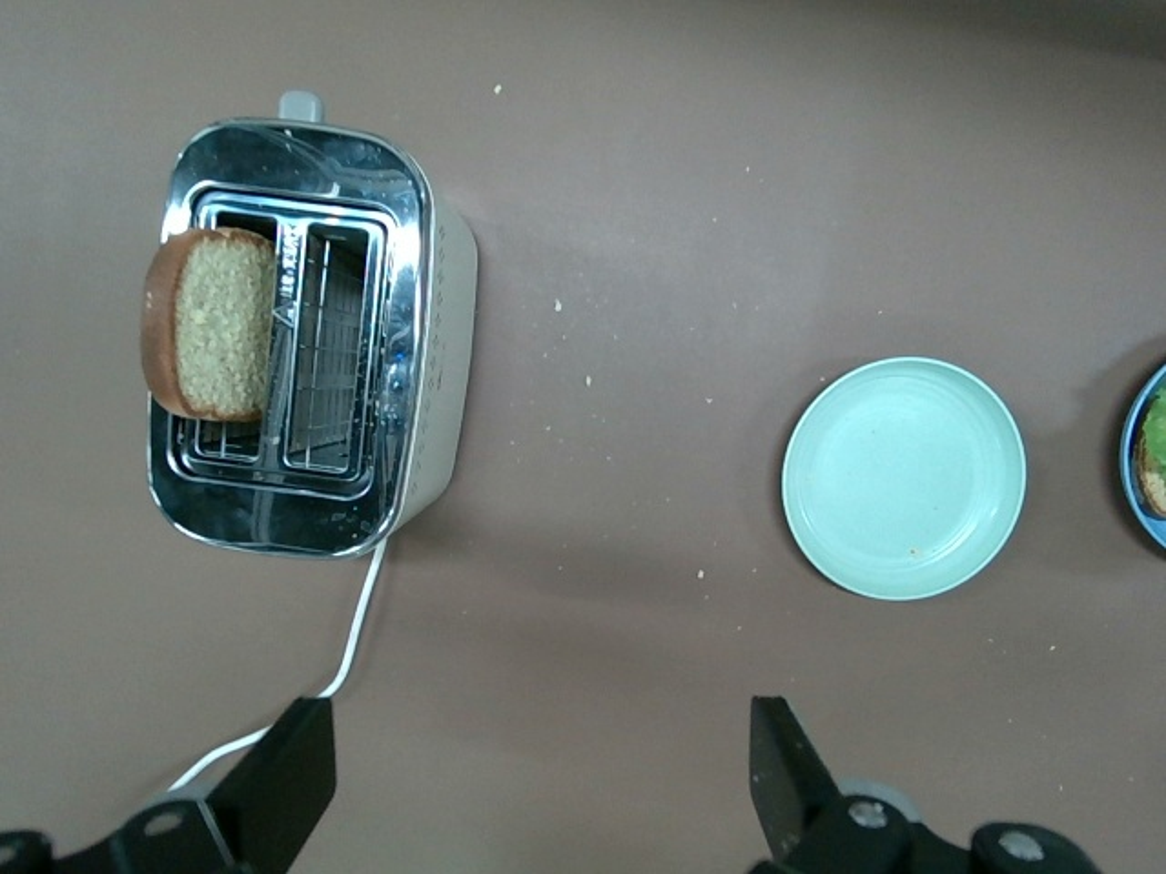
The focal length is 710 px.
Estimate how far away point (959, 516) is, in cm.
58.5
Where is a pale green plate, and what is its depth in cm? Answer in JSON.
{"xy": [902, 479], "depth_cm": 58.4}
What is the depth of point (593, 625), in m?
0.603
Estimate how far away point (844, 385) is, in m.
0.566
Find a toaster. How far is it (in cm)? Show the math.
Pixel: (430, 365)
Edge pixels: (297, 554), (328, 126)
Apparent size = sqrt((328 - 297)**2 + (554 - 126)**2) = 429 px
Actual size ~ 24.4 cm
Depth = focal length * actual size / apparent size = 710 * 24.4 / 429 = 40.4 cm
